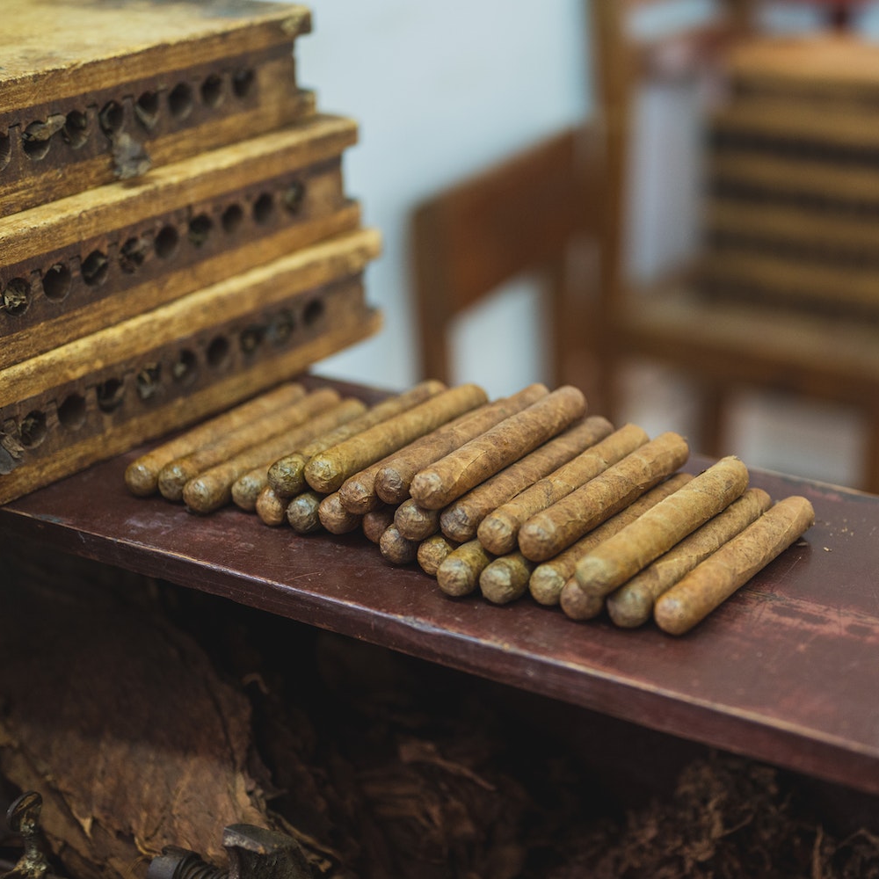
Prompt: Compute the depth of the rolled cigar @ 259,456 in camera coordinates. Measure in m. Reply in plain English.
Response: In camera coordinates, the rolled cigar @ 259,456 has a depth of 0.899 metres.

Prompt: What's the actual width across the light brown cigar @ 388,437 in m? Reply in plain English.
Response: The true width of the light brown cigar @ 388,437 is 0.014 metres.

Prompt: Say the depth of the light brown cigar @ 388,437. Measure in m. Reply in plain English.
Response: The depth of the light brown cigar @ 388,437 is 0.879 metres.

